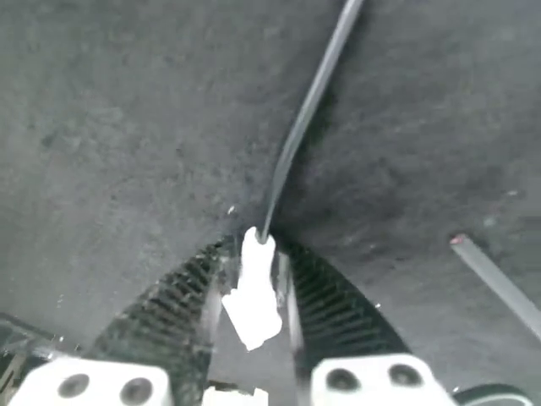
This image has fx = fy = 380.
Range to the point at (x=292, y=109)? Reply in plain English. Maybe 9 centimeters.
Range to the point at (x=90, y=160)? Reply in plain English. Maybe 12 centimeters.
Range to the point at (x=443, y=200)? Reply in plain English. Maybe 11 centimeters.
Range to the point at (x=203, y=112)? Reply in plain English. Maybe 10 centimeters.
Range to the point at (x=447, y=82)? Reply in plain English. Maybe 8 centimeters.
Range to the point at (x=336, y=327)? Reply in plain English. Maybe 9 centimeters.
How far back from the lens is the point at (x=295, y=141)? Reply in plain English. Approximately 10 centimeters.
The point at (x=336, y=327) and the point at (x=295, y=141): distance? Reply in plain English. Approximately 5 centimeters.
